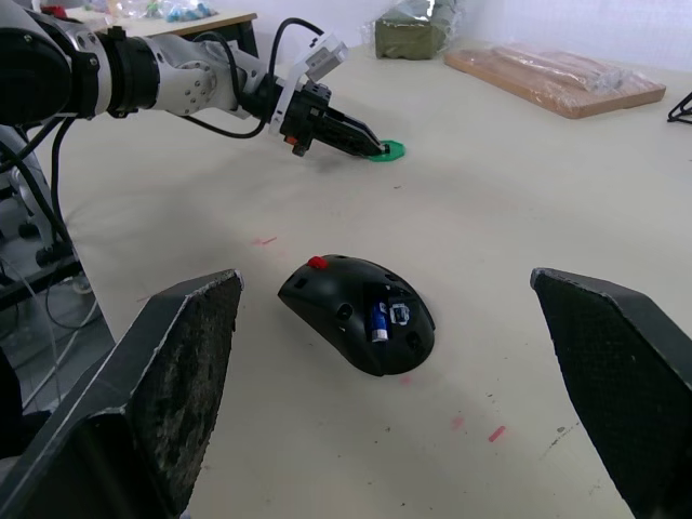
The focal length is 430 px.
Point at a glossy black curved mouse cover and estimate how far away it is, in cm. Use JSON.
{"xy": [349, 297], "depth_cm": 25.0}
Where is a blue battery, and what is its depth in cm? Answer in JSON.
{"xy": [378, 313], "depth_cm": 24.3}
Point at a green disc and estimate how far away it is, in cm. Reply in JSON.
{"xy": [397, 150], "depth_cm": 45.5}
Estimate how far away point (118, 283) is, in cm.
32.2
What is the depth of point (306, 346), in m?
0.259
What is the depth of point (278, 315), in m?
0.282
